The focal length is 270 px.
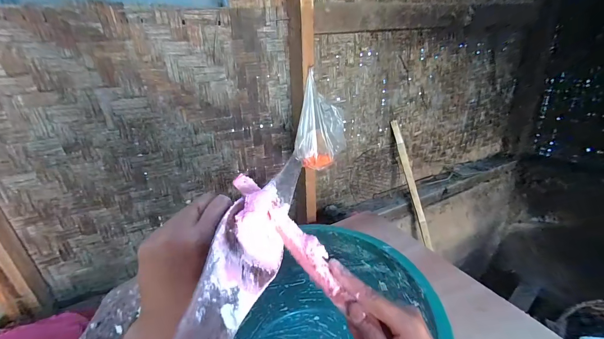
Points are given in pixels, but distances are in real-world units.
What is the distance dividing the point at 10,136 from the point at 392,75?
1184 mm

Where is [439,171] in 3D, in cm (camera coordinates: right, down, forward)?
(72.8, 1.2, 145.0)

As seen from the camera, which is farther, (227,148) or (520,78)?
(520,78)

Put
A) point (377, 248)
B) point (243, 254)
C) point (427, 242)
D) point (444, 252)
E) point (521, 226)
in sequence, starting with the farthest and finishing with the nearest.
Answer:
point (521, 226) → point (444, 252) → point (427, 242) → point (377, 248) → point (243, 254)

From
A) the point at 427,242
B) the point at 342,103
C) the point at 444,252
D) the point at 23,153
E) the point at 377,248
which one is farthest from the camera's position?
the point at 444,252

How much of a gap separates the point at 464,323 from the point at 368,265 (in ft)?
0.767

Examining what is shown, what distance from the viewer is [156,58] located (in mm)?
727

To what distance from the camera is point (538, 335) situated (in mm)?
555

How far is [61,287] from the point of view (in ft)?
2.764

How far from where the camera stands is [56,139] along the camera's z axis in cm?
71.0

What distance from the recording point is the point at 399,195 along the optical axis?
130.1cm

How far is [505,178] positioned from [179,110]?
70.04 inches

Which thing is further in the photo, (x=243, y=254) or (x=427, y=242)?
(x=427, y=242)

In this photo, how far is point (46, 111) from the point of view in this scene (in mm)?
676

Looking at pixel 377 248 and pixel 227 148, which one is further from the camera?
pixel 227 148

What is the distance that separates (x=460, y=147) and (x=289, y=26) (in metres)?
1.114

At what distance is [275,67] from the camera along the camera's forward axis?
882 millimetres

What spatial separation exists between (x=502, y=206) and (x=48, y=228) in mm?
2081

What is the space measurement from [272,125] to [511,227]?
1.631m

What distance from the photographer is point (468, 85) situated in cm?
132.0

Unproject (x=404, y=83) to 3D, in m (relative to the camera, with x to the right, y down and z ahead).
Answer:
(0.423, -0.355, 1.132)

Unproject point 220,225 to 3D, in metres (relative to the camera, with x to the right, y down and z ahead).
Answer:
(-0.064, 0.044, 0.215)

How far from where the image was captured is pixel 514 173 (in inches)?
63.64
